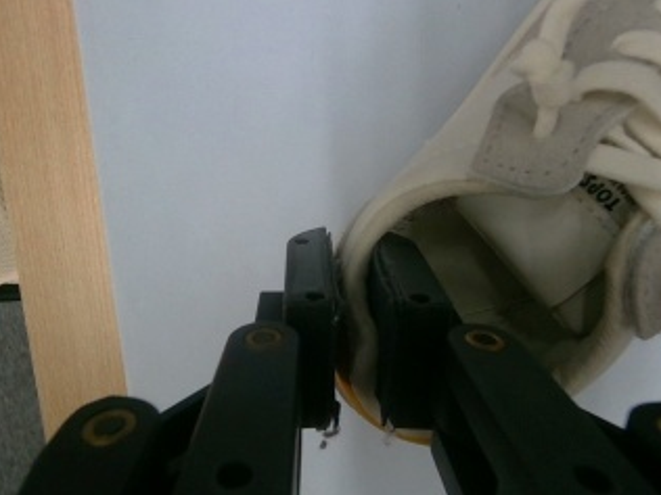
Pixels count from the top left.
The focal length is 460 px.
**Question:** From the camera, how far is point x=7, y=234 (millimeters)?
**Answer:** roughly 210 mm

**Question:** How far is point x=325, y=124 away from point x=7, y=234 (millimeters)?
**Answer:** roughly 172 mm

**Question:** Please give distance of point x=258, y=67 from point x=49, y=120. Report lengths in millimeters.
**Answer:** roughly 82 mm

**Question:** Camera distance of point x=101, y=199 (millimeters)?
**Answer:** roughly 145 mm

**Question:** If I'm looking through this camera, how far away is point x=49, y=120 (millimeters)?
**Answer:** roughly 157 mm

